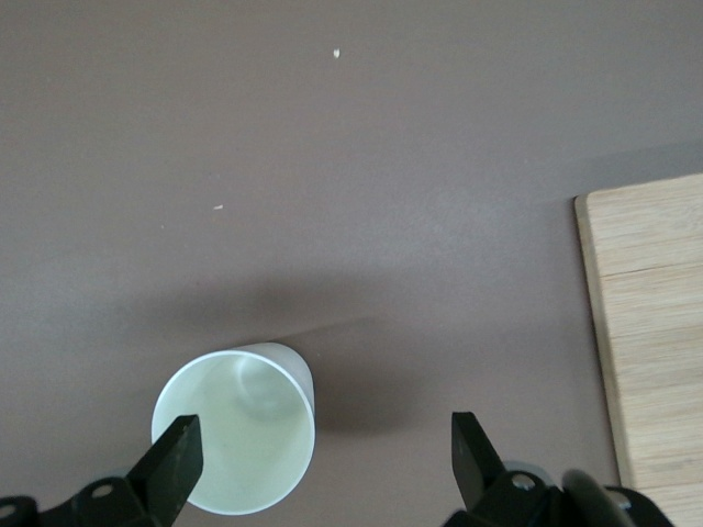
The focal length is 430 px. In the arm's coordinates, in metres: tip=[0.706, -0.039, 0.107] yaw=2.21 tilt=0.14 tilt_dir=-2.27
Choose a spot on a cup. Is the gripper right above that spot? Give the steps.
Cup: at (249, 394)
Going straight down, the gripper lands at: (341, 362)
Offset right in the picture ~ -0.059 m
Offset up in the picture ~ -0.021 m
Picture right, in the arm's axes = (cos(yaw), sin(yaw)) = (cos(2.21), sin(2.21)) = (-0.597, 0.803)
Picture up, in the arm's axes = (-sin(yaw), cos(yaw)) = (-0.803, -0.597)
Move = offset right * picture right + offset up * picture up = -0.059 * (-0.597, 0.803) + (-0.021) * (-0.803, -0.597) = (0.052, -0.035) m
New position = tip + move = (0.706, -0.039) + (0.052, -0.035) = (0.758, -0.074) m
Distance to move = sqrt(0.052**2 + (-0.035)**2) = 0.063 m
Lined up (within 0.02 m)? 0.063 >= 0.02, so no
